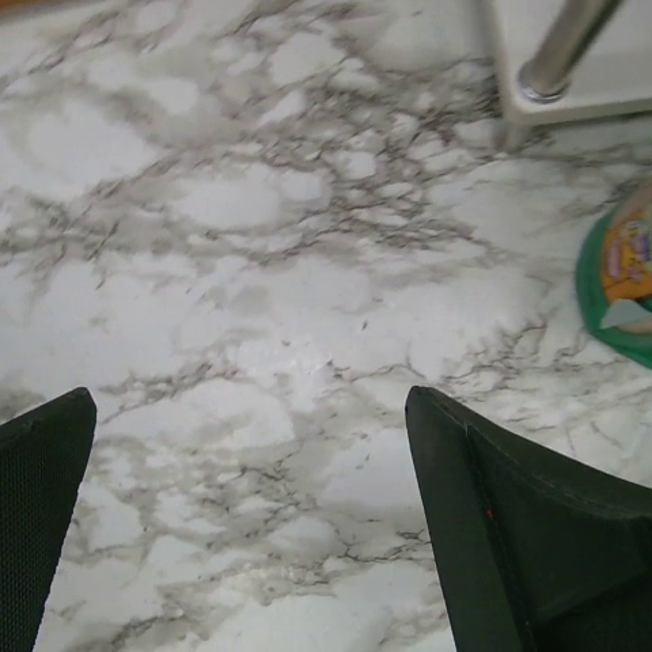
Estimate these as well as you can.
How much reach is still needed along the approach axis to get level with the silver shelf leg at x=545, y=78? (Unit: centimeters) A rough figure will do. approx. 22 cm
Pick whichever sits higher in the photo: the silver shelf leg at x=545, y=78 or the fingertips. the silver shelf leg at x=545, y=78
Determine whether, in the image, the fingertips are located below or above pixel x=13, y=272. below
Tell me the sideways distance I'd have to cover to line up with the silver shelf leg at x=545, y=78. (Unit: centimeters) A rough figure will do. 16 cm right
